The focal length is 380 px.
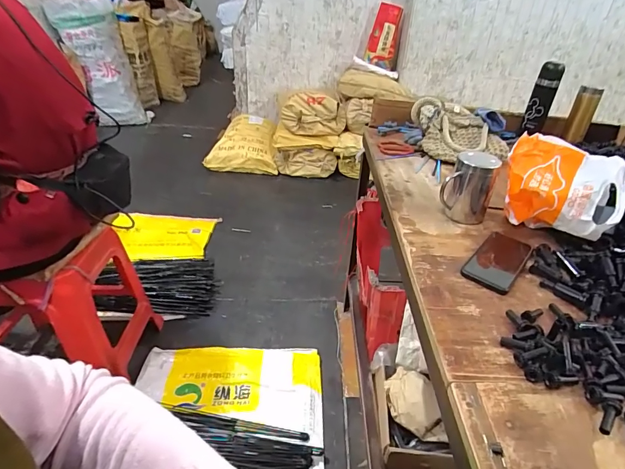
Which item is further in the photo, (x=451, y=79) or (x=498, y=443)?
(x=451, y=79)

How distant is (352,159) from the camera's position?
2.241 m

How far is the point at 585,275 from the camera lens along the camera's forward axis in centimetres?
53.8

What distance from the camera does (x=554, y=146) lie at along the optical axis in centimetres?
63.5

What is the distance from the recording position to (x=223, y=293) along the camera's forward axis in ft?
5.042

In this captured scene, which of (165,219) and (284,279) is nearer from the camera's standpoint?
(284,279)

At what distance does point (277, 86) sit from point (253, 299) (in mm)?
1830

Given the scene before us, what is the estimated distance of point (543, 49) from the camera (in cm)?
217.3

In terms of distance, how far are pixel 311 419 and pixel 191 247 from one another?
963 millimetres

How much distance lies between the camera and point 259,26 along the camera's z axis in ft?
7.526

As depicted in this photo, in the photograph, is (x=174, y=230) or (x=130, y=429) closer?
(x=130, y=429)

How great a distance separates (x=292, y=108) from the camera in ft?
7.107

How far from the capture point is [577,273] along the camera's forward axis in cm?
54.8

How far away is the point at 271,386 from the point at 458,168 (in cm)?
90.2

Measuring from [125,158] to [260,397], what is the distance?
77.8cm

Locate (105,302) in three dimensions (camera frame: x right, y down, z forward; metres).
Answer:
(-0.699, 0.234, 1.373)

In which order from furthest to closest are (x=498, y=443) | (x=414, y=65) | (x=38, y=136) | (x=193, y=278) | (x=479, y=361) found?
(x=414, y=65), (x=193, y=278), (x=38, y=136), (x=479, y=361), (x=498, y=443)

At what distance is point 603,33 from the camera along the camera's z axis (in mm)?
2048

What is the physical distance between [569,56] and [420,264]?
2329 mm

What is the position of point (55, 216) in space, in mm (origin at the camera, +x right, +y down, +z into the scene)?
(-529, -37, 844)

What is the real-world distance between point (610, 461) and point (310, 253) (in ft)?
4.760

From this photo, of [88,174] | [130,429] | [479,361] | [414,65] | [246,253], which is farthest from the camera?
[414,65]

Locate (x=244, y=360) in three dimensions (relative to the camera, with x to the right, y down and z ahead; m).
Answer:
(-0.216, 0.414, 1.269)
